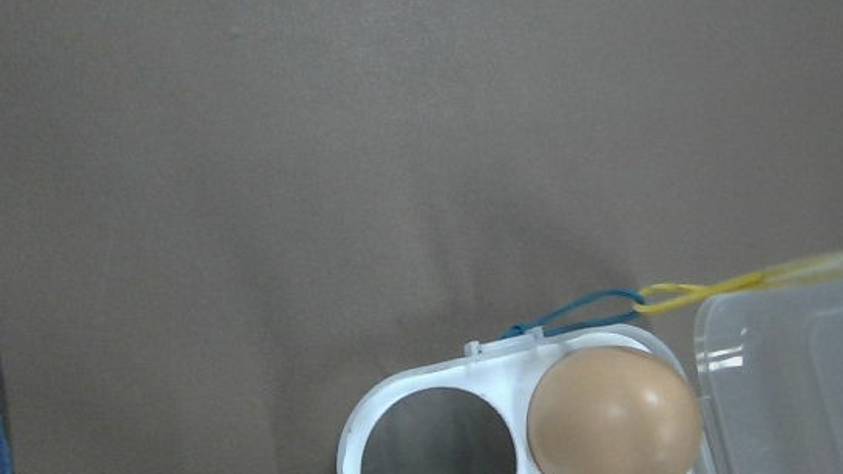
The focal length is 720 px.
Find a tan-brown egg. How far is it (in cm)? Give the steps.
Pixel: (615, 428)
Edges: (528, 426), (701, 426)
Apparent span = 701 - 528 = 173 px
Actual span ≈ 4.6 cm
Distance = focal length * actual span / apparent span = 720 * 4.6 / 173 = 19.1 cm
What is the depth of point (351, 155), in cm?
23.3
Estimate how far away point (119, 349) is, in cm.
20.3
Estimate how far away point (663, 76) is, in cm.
27.2
